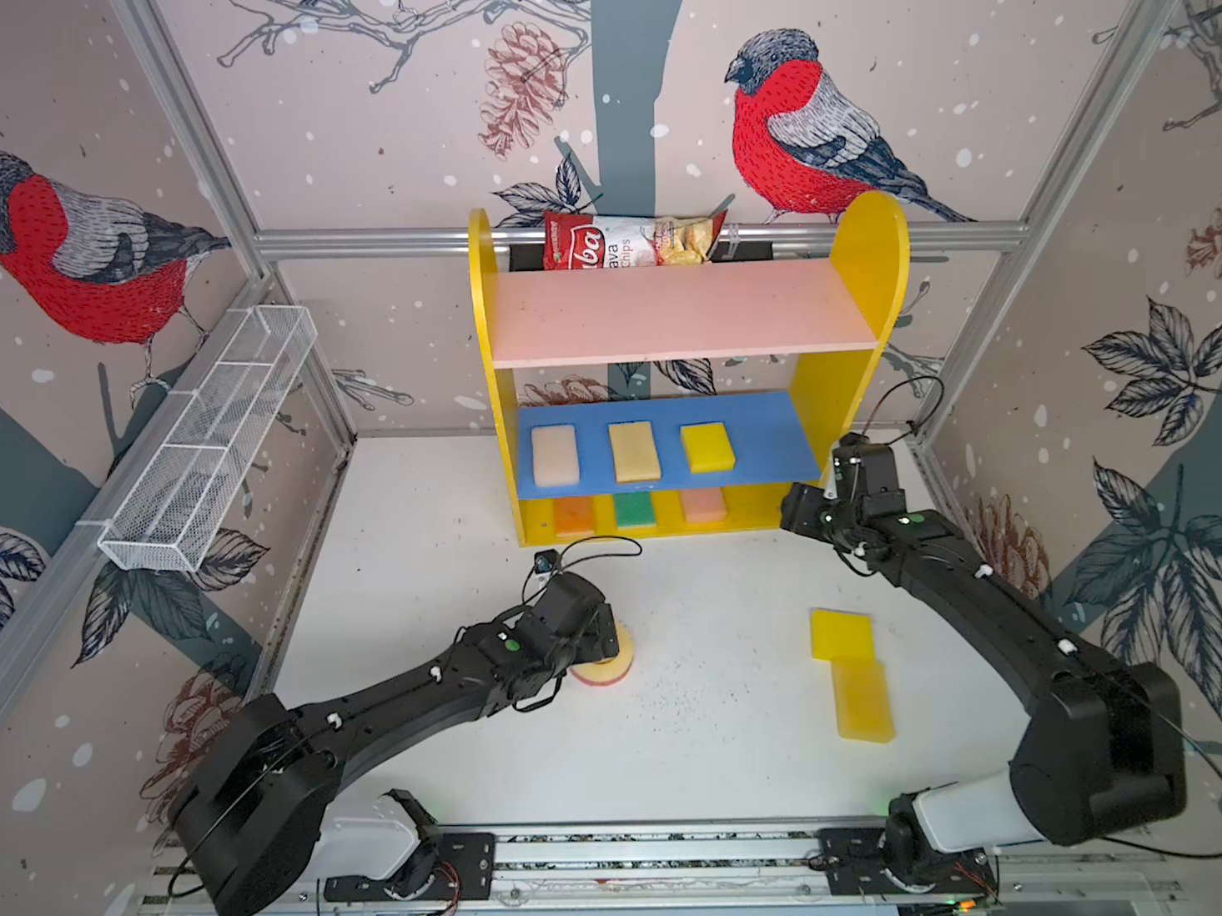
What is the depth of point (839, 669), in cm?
90.6
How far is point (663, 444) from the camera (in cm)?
100.4
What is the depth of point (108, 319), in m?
0.71
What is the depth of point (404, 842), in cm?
61.8
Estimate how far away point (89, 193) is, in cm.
67.4
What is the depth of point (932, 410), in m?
1.24
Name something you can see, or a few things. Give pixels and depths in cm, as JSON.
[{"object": "green scrub sponge", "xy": [632, 510], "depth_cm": 107.8}, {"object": "salmon orange sponge", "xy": [701, 505], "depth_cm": 106.7}, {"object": "small yellow square sponge", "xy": [708, 446], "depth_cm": 98.5}, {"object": "pale yellow sponge", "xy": [636, 457], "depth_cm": 98.0}, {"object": "white wire mesh basket", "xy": [180, 504], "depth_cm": 72.5}, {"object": "red cassava chips bag", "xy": [571, 240], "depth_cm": 87.9}]
